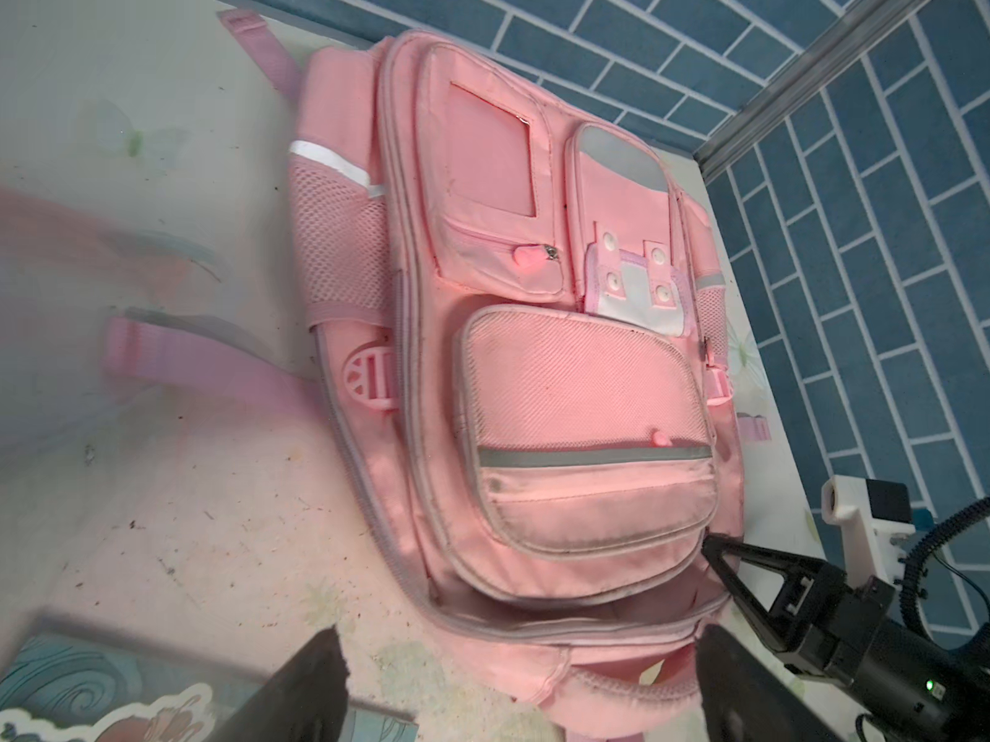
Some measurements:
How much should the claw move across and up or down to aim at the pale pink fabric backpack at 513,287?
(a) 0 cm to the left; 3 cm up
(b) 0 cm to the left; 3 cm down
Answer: (a)
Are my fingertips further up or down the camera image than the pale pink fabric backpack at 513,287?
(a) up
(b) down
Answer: (b)
